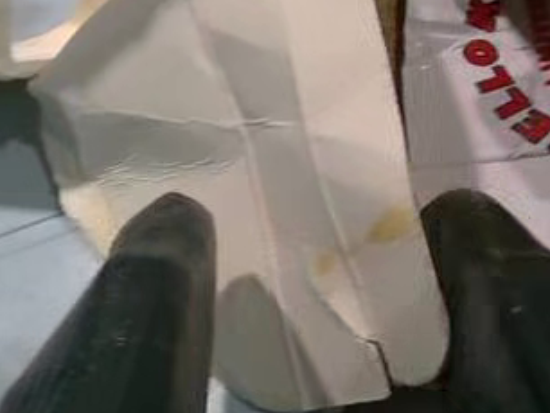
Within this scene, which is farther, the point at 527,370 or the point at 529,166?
the point at 529,166

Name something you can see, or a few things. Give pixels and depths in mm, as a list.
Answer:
- Hello Kitty wrapper (540,119): 124 mm
- flat white paper scrap (254,101): 113 mm

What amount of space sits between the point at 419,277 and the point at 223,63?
4.9 cm

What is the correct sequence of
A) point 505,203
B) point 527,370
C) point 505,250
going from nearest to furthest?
point 527,370
point 505,250
point 505,203

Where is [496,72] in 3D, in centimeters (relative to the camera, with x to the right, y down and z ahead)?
(3.9, -2.4, 12.8)

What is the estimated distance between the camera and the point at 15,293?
0.445 ft

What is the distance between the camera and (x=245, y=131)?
11.5 centimetres

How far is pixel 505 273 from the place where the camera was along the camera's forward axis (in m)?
0.085

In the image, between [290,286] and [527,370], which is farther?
[290,286]

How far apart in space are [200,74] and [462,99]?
0.152ft

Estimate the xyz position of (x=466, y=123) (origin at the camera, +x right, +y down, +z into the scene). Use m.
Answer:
(0.033, -0.015, 0.127)

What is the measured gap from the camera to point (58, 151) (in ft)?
0.465

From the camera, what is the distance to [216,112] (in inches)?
4.66

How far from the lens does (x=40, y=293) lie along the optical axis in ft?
0.441

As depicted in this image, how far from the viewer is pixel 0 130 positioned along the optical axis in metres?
0.161

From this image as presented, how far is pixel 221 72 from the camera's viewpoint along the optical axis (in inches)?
4.62

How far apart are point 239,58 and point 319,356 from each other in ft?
0.156
